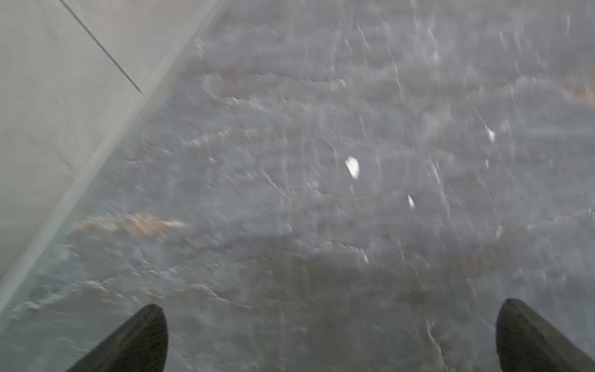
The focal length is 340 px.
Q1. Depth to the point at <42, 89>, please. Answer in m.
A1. Approximately 0.257 metres

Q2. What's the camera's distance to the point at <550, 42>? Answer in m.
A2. Approximately 0.174 metres

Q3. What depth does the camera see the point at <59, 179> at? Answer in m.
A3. Approximately 0.283 metres

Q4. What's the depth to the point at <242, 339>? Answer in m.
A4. Approximately 0.152 metres

